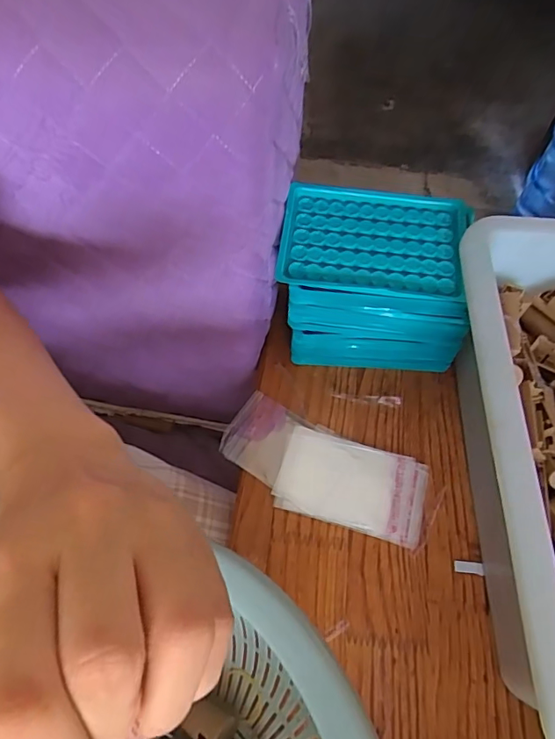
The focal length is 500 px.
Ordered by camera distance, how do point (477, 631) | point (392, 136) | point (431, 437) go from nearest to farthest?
1. point (477, 631)
2. point (431, 437)
3. point (392, 136)

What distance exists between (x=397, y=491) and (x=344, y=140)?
117.7cm

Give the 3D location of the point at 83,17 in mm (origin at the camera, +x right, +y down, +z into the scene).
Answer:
(-102, -185, 265)

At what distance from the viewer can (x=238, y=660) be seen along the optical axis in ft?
0.970

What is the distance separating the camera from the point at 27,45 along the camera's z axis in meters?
0.266

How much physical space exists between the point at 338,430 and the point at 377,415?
3.4cm

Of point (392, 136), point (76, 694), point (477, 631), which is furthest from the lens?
point (392, 136)

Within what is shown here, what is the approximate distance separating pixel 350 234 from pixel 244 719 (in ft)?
1.035

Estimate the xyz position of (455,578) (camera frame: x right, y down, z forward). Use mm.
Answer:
(123, 144, 348)

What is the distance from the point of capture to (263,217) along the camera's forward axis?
0.320 metres

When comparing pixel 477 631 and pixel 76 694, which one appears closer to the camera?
pixel 76 694

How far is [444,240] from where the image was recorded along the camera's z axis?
14.04 inches

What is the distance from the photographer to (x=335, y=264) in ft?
1.152

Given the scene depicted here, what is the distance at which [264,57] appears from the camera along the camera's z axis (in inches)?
9.83

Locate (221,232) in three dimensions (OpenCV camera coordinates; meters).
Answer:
(-0.035, -0.087, 0.318)

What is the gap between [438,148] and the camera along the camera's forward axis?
4.304ft

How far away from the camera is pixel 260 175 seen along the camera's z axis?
11.52 inches

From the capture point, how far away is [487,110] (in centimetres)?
130.8

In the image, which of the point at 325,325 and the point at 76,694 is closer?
the point at 76,694

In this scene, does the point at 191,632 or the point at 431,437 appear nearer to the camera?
the point at 191,632

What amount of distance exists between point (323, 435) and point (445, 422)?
100mm

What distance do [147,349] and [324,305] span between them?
0.156 metres

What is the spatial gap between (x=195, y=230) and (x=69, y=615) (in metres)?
0.250
